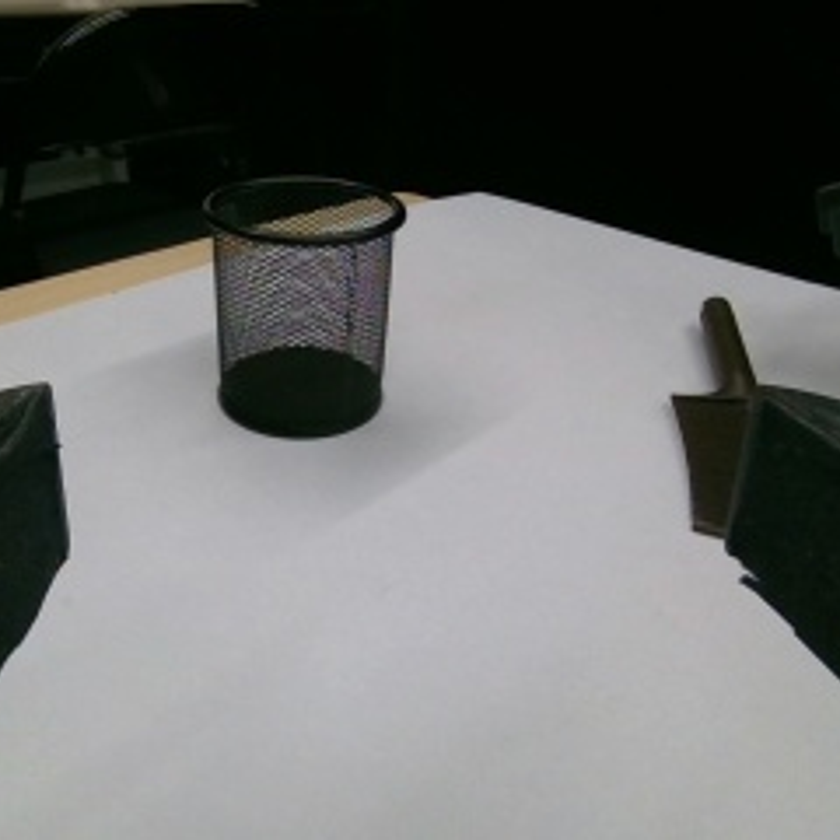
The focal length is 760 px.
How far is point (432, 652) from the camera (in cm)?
25.4
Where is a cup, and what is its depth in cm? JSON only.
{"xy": [306, 348], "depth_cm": 33.5}
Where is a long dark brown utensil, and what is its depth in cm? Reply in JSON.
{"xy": [708, 411], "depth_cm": 38.3}
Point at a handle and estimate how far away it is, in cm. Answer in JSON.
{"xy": [719, 320], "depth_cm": 44.1}
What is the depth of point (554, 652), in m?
0.26
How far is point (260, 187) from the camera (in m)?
0.37
